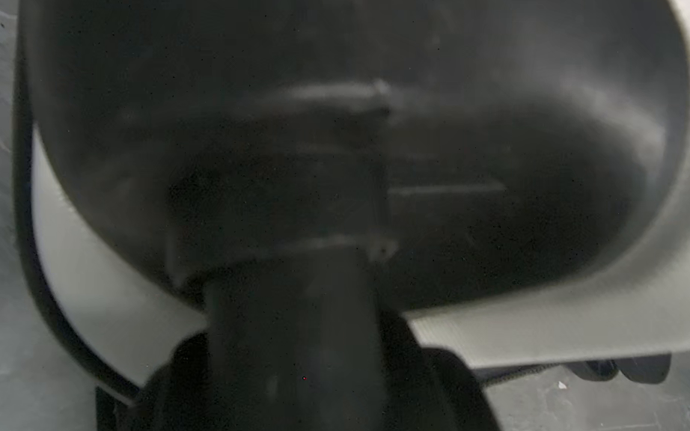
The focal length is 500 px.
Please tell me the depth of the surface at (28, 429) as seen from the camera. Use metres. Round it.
About 0.21 m.
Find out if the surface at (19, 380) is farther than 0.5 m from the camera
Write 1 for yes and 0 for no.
0
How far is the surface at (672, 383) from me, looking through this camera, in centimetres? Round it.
About 38 cm.
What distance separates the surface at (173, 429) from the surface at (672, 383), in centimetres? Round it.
About 42 cm.
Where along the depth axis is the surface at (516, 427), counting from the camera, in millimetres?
About 315 mm.
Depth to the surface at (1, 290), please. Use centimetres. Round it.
About 21 cm.
